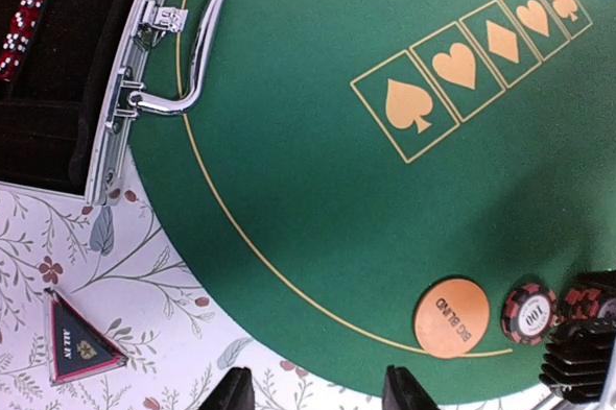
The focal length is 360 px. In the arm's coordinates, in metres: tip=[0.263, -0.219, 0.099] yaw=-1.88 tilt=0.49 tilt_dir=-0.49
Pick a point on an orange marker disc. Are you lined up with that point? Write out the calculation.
Orange marker disc: pixel (453, 311)
Where the gripper would land: (302, 304)
Offset right in the picture ≈ 0.087 m
Offset up in the picture ≈ -0.008 m
Picture right, in the arm's axes = (cos(yaw), sin(yaw)) = (cos(-1.88), sin(-1.88)) = (-0.304, -0.953)
Picture up, in the arm's axes = (-sin(yaw), cos(yaw)) = (0.953, -0.304)
Move = offset right × picture right + offset up × picture up = 0.087 × (-0.304, -0.953) + (-0.008) × (0.953, -0.304) = (-0.034, -0.080) m
New position = tip + move = (0.263, -0.219) + (-0.034, -0.080) = (0.229, -0.299) m
Distance to move = √((-0.034)² + (-0.080)²) = 0.087 m
Lined up (within 0.02 m)? 0.087 ≥ 0.02, so no
